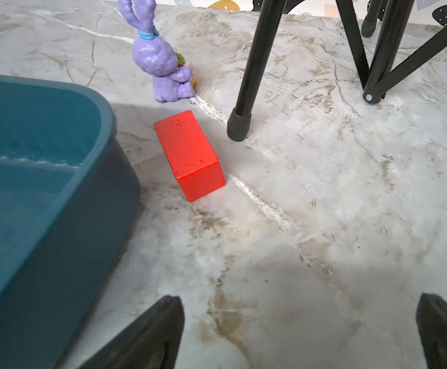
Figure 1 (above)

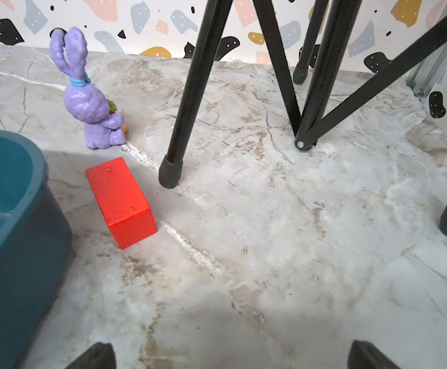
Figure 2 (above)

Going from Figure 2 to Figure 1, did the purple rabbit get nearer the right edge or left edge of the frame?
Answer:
Right edge.
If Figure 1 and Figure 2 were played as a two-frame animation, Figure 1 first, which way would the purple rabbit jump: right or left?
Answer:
Left.
